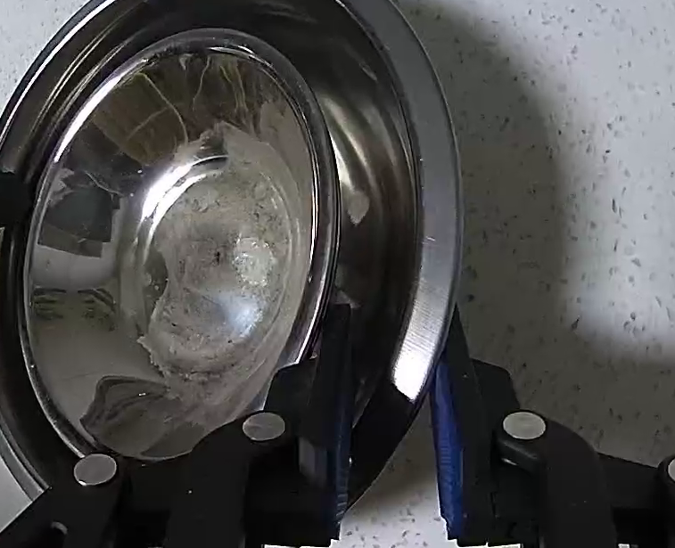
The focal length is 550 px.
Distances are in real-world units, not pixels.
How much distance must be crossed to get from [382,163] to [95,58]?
0.107m

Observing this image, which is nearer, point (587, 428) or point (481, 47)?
point (587, 428)

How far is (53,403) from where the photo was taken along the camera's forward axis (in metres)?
0.150

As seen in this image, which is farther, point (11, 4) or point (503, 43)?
point (11, 4)

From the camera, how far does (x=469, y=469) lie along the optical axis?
76 mm

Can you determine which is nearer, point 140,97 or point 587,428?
point 587,428

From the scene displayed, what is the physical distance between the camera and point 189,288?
0.162 metres

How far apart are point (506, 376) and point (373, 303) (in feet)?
0.106

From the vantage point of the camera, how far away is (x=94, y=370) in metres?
0.160

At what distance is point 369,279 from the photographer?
0.115 meters

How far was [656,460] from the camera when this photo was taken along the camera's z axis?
0.116 meters

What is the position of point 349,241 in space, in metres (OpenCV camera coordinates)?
(0.003, -0.007, 0.118)

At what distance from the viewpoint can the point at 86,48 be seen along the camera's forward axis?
0.154 metres

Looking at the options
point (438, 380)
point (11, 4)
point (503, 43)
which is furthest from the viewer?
point (11, 4)

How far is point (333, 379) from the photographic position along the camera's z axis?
92 mm

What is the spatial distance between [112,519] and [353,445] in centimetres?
5.0

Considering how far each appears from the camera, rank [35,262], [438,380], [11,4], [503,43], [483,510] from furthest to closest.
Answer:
[11,4] > [35,262] > [503,43] > [438,380] > [483,510]

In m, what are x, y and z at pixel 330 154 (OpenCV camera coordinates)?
(-0.002, -0.027, 0.122)

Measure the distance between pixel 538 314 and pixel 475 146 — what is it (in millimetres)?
50

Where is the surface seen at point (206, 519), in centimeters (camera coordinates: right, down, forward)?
(-1.7, 3.2, 6.5)

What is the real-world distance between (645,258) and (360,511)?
0.103 meters

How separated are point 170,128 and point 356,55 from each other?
69 millimetres

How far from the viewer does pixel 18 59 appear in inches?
10.24
